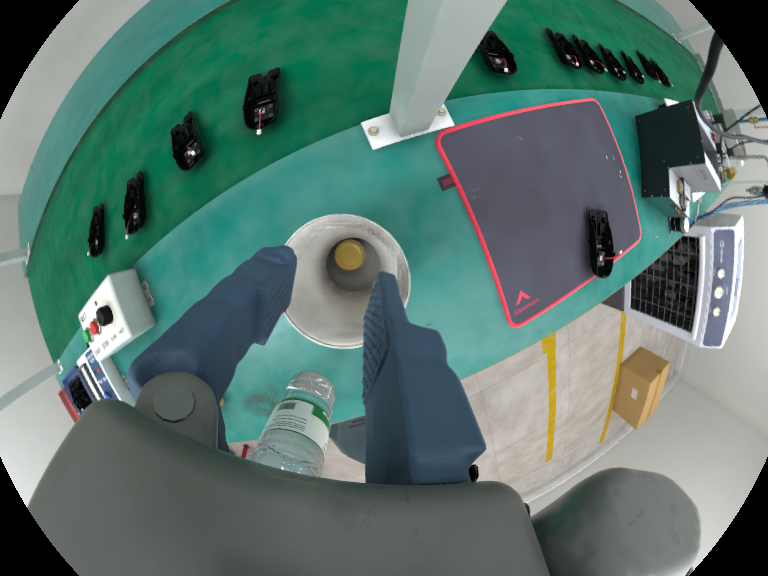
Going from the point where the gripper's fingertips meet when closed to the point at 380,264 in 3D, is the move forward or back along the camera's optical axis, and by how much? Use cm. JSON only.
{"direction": "forward", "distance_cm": 12.0}

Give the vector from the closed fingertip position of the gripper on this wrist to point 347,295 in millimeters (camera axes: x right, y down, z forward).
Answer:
(-29, 4, 114)

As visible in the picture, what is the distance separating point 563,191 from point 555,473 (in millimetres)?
2550

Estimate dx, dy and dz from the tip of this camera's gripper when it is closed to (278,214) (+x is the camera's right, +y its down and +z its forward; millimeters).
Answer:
(-108, -85, 110)

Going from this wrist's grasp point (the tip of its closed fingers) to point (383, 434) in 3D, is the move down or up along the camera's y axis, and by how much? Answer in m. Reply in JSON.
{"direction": "down", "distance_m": 0.035}

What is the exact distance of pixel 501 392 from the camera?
1.19m

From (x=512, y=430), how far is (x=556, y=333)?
67.5 centimetres

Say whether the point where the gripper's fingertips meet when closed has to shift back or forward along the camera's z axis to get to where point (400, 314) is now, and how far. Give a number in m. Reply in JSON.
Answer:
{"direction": "back", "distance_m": 0.046}

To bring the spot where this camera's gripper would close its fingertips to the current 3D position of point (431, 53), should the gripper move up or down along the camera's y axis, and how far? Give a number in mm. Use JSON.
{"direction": "up", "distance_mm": 136}

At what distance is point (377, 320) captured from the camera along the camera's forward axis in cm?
10.0

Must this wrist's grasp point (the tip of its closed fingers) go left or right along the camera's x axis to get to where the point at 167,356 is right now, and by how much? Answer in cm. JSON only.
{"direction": "left", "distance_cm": 4.4}

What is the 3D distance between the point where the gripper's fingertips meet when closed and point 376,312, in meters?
0.03

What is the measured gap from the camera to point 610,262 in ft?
0.86

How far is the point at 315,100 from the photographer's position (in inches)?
9.34

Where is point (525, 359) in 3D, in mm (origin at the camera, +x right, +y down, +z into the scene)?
(749, 379, 1159)

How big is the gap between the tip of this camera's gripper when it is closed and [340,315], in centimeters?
7.6

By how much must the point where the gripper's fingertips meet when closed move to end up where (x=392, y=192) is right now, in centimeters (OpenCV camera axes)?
(1.7, -10.5, 11.1)

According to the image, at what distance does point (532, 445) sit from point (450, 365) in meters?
1.74

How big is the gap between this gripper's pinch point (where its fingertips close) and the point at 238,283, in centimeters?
7.7

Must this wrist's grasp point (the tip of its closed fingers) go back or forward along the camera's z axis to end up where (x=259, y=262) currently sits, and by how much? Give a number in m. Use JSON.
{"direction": "back", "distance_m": 0.041}
